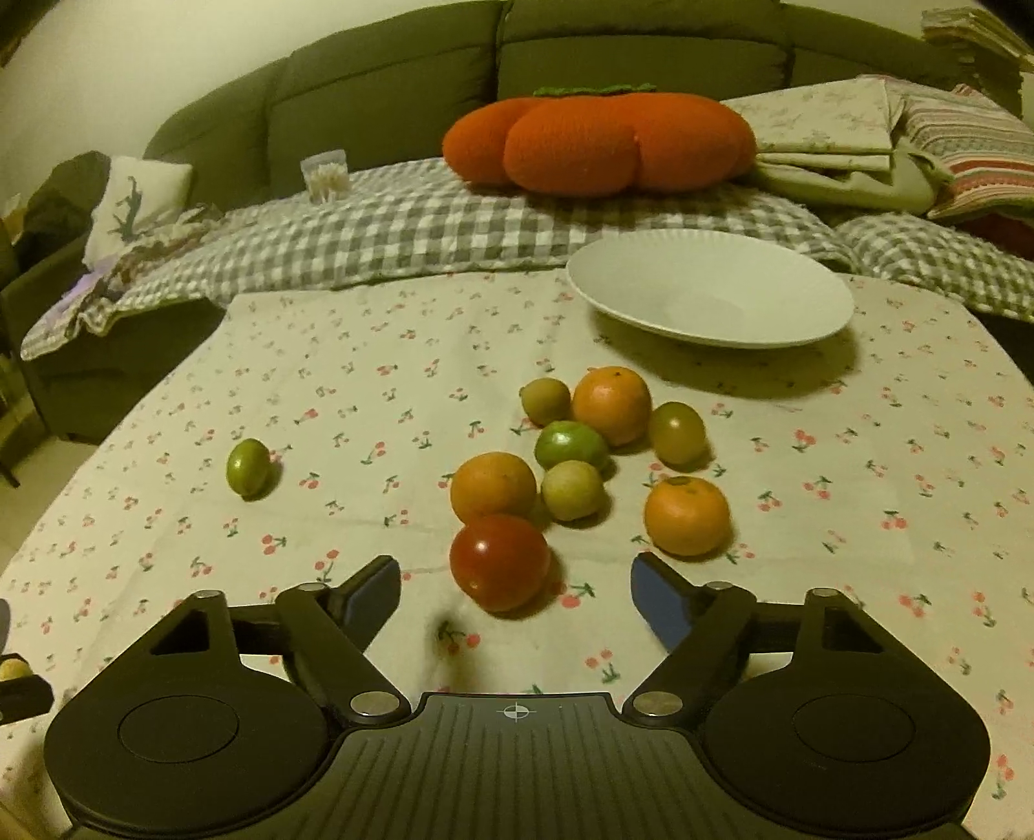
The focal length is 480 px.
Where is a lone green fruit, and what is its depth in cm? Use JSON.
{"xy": [247, 467], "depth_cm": 24.8}
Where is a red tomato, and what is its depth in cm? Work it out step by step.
Position in the image: (499, 561)
Endpoints: (465, 525), (537, 597)
Apparent size = √((537 - 465)² + (597 - 525)²) = 102 px
Real size ≈ 3.9 cm
Distance = focal length · real size / apparent size = 480 · 3.9 / 102 = 18.4 cm
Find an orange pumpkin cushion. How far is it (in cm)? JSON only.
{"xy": [595, 143], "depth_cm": 37.6}
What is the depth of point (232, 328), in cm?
46.4
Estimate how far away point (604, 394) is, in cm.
23.7
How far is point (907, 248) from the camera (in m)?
0.356
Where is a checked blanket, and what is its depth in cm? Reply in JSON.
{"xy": [414, 227], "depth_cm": 46.0}
